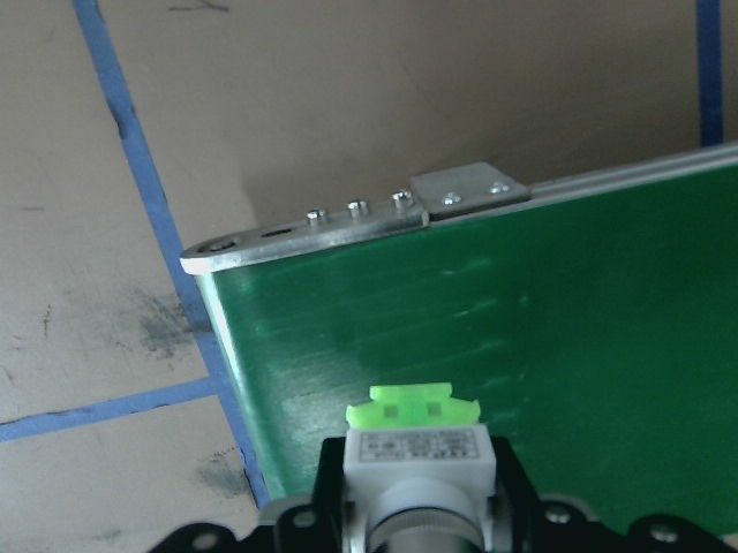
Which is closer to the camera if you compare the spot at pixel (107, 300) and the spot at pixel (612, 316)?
The spot at pixel (612, 316)
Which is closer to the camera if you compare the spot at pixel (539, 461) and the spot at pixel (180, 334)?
The spot at pixel (539, 461)
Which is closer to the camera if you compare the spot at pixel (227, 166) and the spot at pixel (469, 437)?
The spot at pixel (469, 437)
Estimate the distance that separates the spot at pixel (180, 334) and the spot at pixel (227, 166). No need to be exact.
About 8 centimetres
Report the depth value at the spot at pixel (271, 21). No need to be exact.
About 21 centimetres
